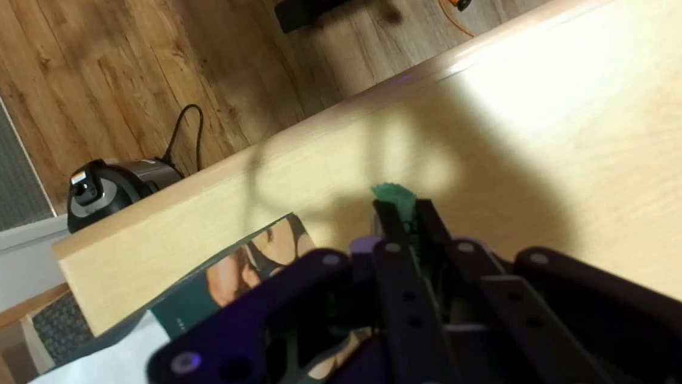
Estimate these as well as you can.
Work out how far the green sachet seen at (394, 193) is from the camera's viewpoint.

0.170 metres

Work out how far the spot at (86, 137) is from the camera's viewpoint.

1.468 metres

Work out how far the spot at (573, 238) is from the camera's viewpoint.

0.442 metres

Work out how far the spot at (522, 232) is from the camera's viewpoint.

0.452 metres

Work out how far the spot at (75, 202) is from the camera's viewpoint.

1.190 metres

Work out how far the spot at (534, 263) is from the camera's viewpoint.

0.122 metres

